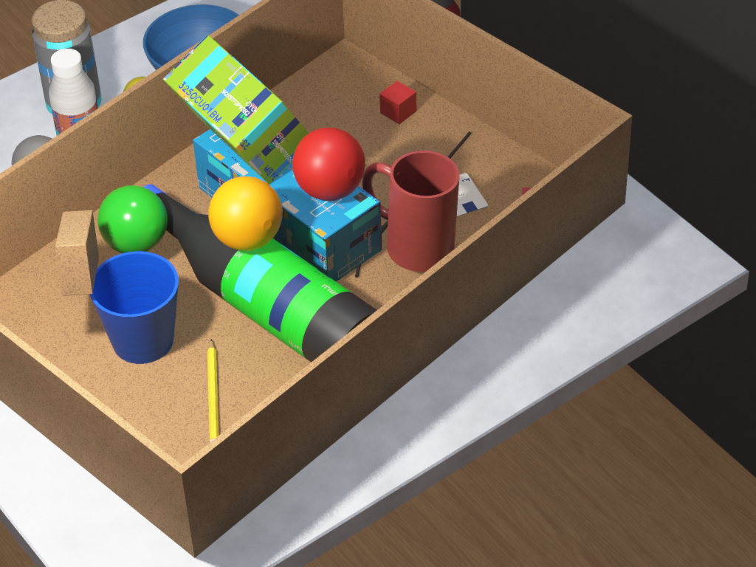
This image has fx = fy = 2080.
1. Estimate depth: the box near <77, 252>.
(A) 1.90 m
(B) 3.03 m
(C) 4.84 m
(A) 1.90 m
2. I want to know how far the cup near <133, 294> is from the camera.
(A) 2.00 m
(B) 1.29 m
(A) 2.00 m
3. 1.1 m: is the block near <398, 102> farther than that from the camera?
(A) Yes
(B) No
(A) Yes
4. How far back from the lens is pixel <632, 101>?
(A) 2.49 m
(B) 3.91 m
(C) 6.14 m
(A) 2.49 m
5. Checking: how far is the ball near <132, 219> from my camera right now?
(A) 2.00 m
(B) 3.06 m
(A) 2.00 m
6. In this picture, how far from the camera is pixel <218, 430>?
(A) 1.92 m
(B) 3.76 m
(A) 1.92 m
